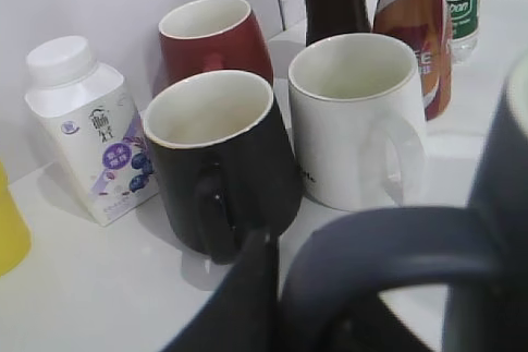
**Question:** Relative position in the image: is the white milk bottle near (88, 129) right or left of the white mug near (355, 129)? Return JSON.
**Answer:** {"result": "left"}

**Question:** In the wrist camera image, does the white mug near (355, 129) need to be moved right or left to be at the glossy black mug near (221, 162)? Return JSON.
**Answer:** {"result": "left"}

**Question:** What horizontal direction, left or right, takes the brown drink bottle near (415, 10) to the white milk bottle near (88, 129) in this picture? Return JSON.
**Answer:** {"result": "left"}

**Question:** Find the red mug near (212, 40) in the image. Is the white milk bottle near (88, 129) to the right or left of it? Return JSON.
**Answer:** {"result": "left"}

**Question:** To drag the red mug near (212, 40) across to the glossy black mug near (221, 162), does it go up or down in the image? Return JSON.
**Answer:** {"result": "down"}

**Question:** In the image, to move the white milk bottle near (88, 129) to the brown drink bottle near (415, 10), is the direction down or up? Return JSON.
**Answer:** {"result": "up"}

